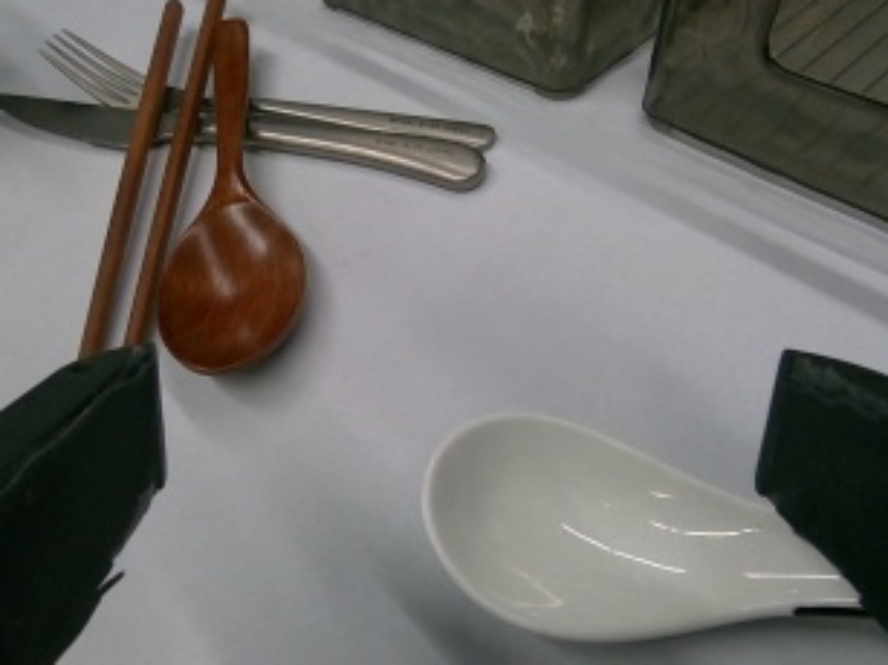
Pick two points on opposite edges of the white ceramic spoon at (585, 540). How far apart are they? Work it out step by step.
Actual size ≈ 6.5 cm
Edges: (428, 477), (768, 615)
Size in the image = sqrt((768 - 428)^2 + (615 - 477)^2) = 367 px
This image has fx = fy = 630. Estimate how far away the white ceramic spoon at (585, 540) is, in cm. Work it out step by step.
Depth = focal length * actual size / size in the image = 630 * 6.5 / 367 = 11.2 cm
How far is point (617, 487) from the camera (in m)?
0.127
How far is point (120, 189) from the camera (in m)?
0.217
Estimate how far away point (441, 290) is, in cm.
17.7
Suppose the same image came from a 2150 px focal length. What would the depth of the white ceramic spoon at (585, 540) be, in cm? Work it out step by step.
Depth = focal length * actual size / size in the image = 2150 * 6.5 / 367 = 38.1 cm
